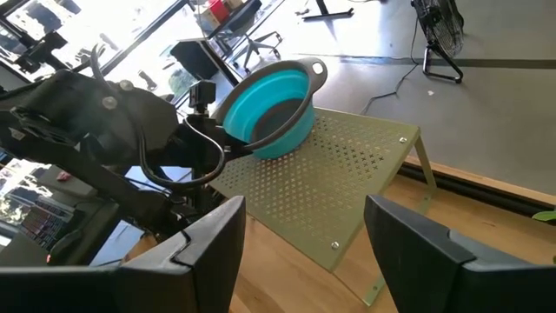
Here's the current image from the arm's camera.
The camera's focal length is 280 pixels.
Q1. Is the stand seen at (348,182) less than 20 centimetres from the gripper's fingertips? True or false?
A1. False.

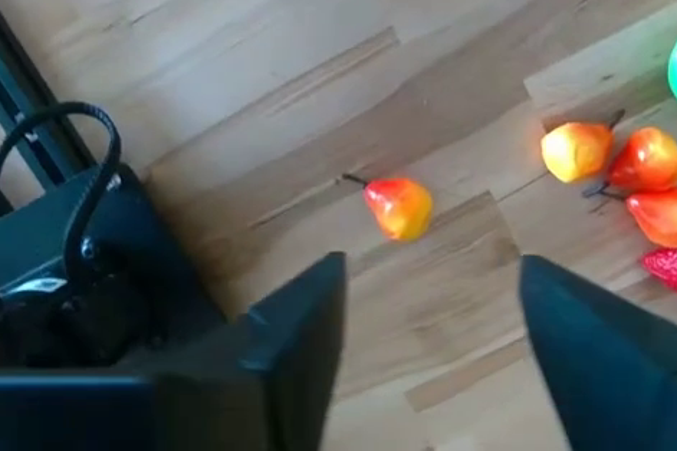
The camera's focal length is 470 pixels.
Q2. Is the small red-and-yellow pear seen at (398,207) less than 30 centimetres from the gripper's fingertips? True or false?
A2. True.

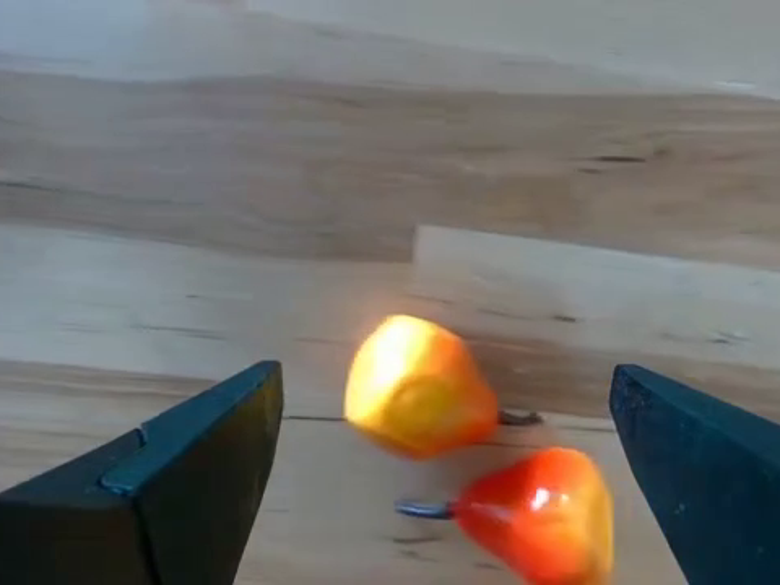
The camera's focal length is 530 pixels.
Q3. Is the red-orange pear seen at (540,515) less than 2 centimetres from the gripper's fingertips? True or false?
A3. False.

